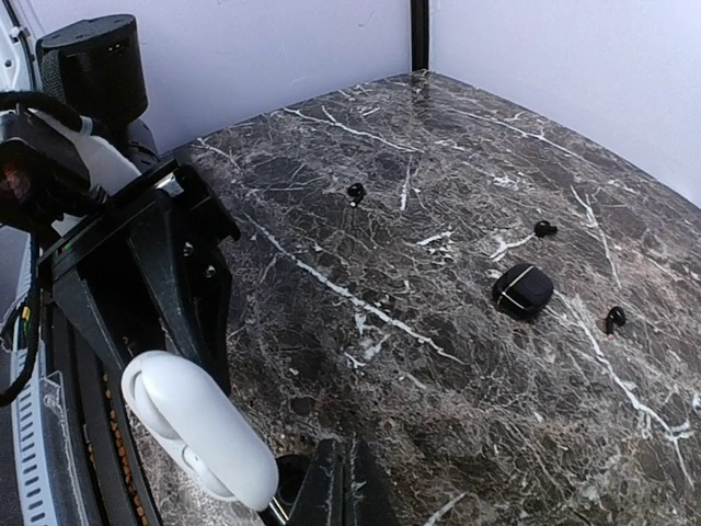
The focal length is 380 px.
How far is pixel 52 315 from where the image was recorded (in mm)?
323

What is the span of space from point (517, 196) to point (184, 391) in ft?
1.33

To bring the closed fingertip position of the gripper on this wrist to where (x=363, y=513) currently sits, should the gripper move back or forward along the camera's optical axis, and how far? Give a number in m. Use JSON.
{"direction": "back", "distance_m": 0.033}

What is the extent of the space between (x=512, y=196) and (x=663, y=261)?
0.20m

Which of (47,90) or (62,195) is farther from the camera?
(47,90)

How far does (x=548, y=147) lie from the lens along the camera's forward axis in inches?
18.74

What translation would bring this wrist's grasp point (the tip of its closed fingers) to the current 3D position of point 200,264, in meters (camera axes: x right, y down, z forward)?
(-0.063, -0.052, 0.069)

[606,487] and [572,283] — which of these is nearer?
[606,487]

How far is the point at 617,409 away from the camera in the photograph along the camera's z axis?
0.21m

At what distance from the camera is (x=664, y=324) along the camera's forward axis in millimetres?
255

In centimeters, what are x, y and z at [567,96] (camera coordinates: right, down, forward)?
(38.8, -28.4, 51.5)

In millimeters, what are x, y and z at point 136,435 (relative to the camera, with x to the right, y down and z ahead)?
(-154, 129, 235)

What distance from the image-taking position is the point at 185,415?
0.322ft

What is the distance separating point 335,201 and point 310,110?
0.908ft

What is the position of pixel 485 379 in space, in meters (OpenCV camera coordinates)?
(0.106, 0.084, 0.251)

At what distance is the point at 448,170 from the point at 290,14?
16.81 inches

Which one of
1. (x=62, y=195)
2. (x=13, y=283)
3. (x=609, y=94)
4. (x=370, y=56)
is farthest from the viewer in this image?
(x=370, y=56)

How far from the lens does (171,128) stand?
0.58 m

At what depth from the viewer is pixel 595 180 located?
41.4 cm

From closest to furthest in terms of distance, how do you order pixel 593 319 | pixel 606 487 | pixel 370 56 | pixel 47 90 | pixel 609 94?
pixel 47 90 < pixel 606 487 < pixel 593 319 < pixel 609 94 < pixel 370 56

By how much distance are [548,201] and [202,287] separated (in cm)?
38.7

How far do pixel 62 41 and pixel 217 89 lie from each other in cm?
49.8

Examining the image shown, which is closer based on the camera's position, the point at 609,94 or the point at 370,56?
the point at 609,94

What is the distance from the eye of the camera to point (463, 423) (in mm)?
230

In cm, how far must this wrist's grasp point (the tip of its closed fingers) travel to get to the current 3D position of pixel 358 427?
15.4

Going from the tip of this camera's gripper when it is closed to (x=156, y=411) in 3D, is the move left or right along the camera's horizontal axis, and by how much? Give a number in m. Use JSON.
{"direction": "left", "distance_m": 0.060}

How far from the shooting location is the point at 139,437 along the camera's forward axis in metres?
0.23
